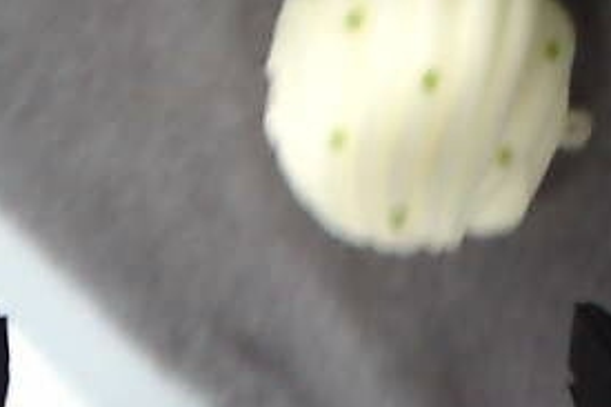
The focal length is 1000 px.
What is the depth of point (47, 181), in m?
0.217
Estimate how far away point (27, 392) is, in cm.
22.3
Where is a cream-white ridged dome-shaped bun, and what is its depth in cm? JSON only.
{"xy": [421, 50], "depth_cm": 16.9}
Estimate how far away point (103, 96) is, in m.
0.212
